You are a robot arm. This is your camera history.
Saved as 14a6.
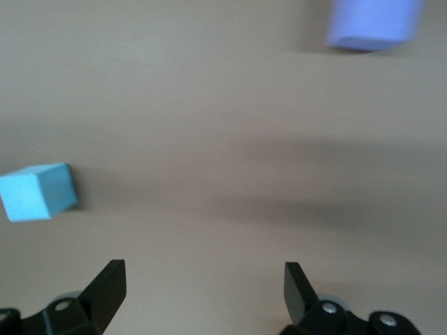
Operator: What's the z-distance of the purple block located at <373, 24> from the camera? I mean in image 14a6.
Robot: Its depth is about 10.1 in.
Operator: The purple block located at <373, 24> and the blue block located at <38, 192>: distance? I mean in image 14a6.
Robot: That's roughly 16.9 in.
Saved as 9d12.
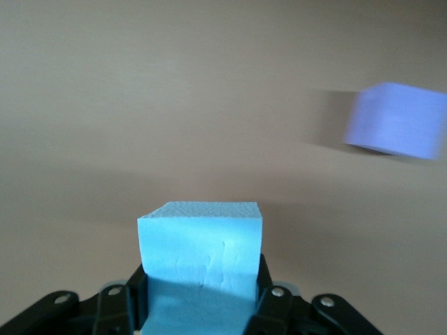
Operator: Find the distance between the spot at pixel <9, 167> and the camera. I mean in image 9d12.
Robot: 13.3 in.
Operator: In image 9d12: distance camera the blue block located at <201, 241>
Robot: Estimated at 4.8 in.
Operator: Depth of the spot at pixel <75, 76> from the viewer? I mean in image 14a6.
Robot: Roughly 13.9 in.
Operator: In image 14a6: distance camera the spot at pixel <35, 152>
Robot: Its depth is about 15.4 in.
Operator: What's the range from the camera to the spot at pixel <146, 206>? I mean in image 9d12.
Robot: Estimated at 13.2 in.
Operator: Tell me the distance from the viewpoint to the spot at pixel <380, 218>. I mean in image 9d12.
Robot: It's about 12.6 in away.
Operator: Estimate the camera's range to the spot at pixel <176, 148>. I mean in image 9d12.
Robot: 12.7 in, roughly.
